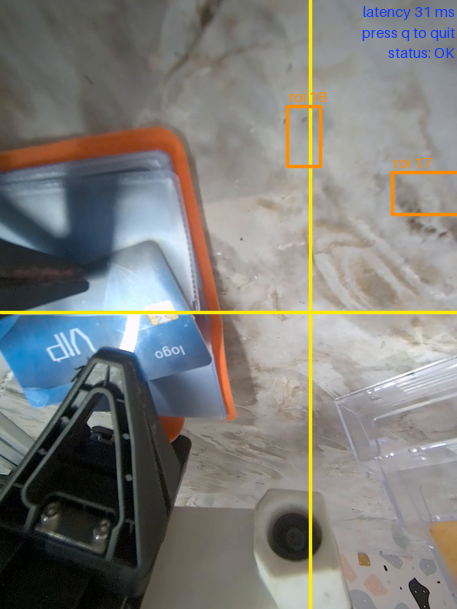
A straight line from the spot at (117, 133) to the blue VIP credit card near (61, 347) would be 86mm long.
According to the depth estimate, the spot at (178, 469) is 146mm from the camera.
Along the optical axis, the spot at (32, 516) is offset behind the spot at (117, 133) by 40mm.
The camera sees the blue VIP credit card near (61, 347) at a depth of 108mm.
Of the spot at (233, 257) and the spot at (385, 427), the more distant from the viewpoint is the spot at (385, 427).
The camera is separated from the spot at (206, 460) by 260mm.
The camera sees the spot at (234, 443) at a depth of 225mm.
